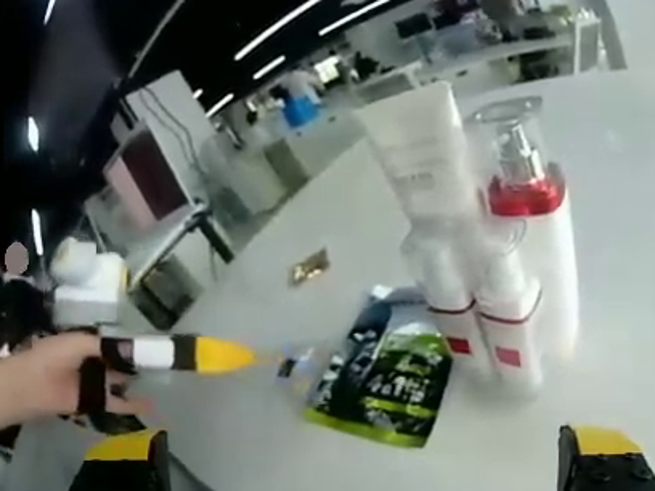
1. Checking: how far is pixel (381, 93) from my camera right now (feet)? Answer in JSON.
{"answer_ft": 6.5}
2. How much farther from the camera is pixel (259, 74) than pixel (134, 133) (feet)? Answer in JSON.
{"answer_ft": 12.5}
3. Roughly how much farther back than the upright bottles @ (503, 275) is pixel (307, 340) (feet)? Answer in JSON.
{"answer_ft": 0.7}
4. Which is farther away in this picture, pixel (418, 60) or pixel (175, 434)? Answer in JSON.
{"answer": "pixel (418, 60)"}
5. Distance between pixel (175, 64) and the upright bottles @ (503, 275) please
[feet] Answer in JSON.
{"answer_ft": 16.9}
